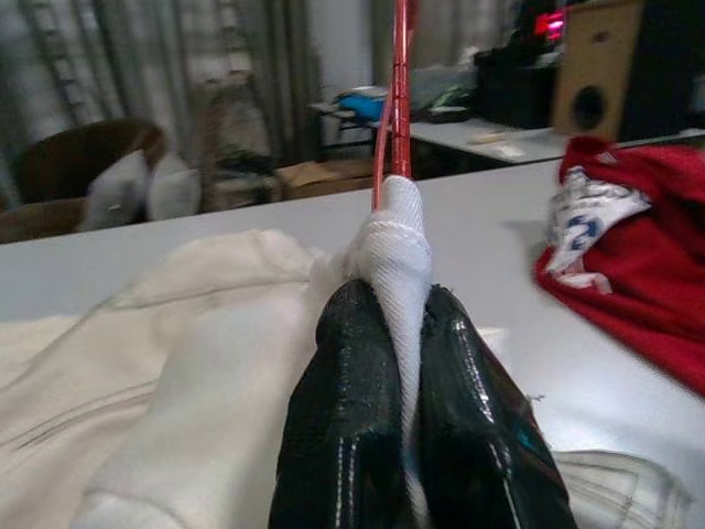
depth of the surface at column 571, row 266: 47.8cm
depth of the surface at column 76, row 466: 20.5cm
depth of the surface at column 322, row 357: 6.7cm
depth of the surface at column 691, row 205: 43.6cm
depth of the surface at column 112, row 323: 28.8cm
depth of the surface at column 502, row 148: 118.2cm
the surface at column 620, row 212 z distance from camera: 47.1cm
